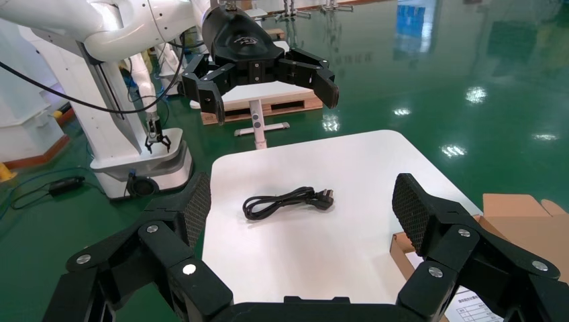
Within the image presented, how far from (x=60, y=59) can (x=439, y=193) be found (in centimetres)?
135.4

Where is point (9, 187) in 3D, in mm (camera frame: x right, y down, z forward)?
(-1884, 158, 1970)

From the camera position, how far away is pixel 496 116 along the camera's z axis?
2008 mm

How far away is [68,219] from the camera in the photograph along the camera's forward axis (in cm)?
167.9

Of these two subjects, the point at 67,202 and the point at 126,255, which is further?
the point at 67,202

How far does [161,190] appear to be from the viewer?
5.766 ft

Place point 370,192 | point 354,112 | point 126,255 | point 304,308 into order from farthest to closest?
point 354,112
point 370,192
point 126,255
point 304,308

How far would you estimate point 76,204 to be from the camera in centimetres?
178.1

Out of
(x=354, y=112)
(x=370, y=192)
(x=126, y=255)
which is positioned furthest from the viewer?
(x=354, y=112)

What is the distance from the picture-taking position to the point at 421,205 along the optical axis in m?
0.121

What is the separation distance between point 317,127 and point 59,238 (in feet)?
5.522

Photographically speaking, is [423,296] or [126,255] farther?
[126,255]

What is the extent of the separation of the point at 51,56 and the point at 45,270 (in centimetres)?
100.3

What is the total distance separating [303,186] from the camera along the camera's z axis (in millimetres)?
713

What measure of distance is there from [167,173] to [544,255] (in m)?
1.669

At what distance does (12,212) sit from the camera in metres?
1.749

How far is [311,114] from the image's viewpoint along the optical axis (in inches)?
90.38

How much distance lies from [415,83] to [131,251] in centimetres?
283.5

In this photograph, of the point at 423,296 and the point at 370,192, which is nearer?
the point at 423,296

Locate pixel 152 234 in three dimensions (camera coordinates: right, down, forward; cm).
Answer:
(-4.4, 2.3, 9.5)

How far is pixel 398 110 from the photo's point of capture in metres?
2.188

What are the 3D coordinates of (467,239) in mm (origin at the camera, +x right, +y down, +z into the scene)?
(59, 24, 95)

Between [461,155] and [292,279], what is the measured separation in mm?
1552
